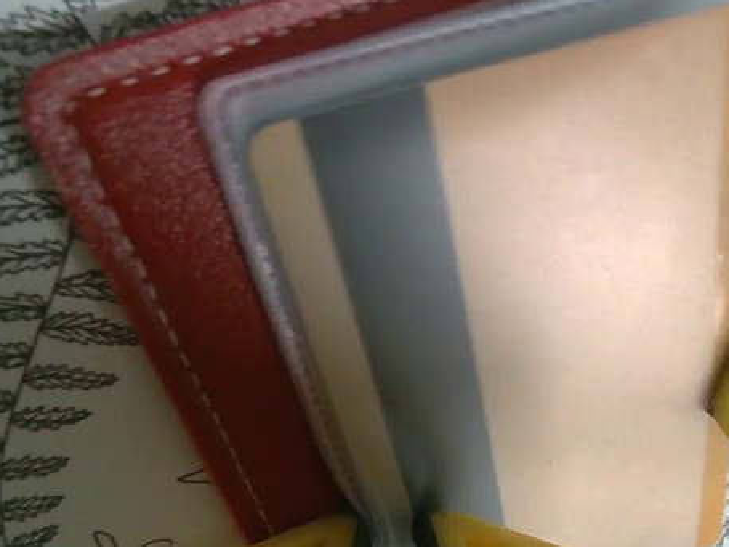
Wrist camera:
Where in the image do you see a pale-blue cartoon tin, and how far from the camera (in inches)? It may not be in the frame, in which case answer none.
none

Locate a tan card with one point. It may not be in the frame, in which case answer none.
(575, 276)

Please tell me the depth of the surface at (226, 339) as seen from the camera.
It's about 2.8 in away.

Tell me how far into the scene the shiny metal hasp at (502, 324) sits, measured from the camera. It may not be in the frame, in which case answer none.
none

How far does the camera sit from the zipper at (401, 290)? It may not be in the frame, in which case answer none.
none

